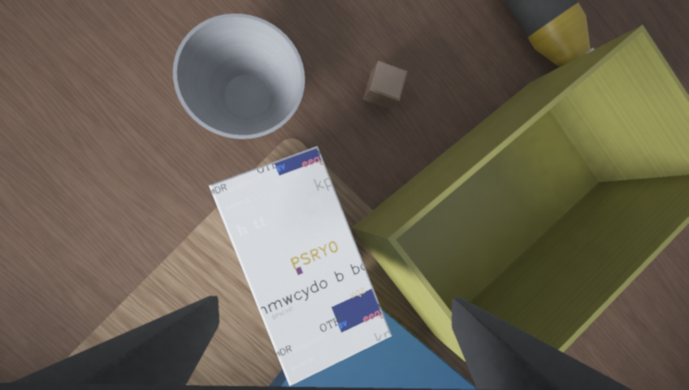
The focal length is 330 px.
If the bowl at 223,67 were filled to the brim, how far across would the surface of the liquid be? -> About 8.3 cm.
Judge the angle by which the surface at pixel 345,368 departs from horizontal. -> About 0 deg.
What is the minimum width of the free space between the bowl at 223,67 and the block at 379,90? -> About 5.7 cm.
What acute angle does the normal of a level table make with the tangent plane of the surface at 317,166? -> About 90 deg.
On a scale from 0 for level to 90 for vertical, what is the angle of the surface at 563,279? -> About 90 deg.
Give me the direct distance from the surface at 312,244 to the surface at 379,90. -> About 16.2 cm.
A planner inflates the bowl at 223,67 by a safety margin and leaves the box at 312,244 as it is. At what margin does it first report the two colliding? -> About 3.1 cm.
